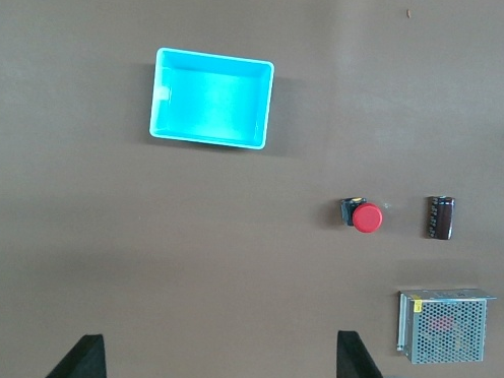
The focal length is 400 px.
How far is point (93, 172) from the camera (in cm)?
55.3
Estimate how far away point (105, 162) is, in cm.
55.2
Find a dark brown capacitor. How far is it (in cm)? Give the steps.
Position in the image: (442, 206)
Endpoints: (439, 239), (442, 196)
Apparent size = √((442 - 439)² + (239 - 196)²) = 43 px
Physical size ≈ 6.1 cm
Depth = focal length · physical size / apparent size = 400 · 6.1 / 43 = 56.7 cm
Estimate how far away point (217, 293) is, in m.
0.583
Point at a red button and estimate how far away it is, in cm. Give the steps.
Position in the image: (368, 216)
Endpoints: (353, 217), (382, 217)
Apparent size = 382 - 353 = 29 px
Physical size ≈ 3.8 cm
Depth = focal length · physical size / apparent size = 400 · 3.8 / 29 = 52.4 cm
